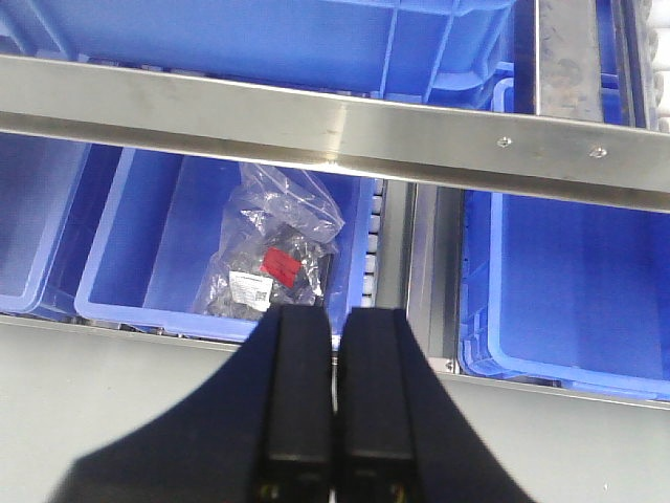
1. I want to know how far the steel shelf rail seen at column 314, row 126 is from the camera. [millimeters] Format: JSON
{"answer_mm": 339}
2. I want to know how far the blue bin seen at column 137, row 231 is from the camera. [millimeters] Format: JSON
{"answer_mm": 779}
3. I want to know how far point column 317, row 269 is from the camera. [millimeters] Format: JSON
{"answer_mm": 823}
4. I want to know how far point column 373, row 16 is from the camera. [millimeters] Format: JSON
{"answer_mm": 263}
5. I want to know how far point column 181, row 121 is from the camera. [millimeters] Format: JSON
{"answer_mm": 365}
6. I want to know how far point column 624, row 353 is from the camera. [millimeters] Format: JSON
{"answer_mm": 798}
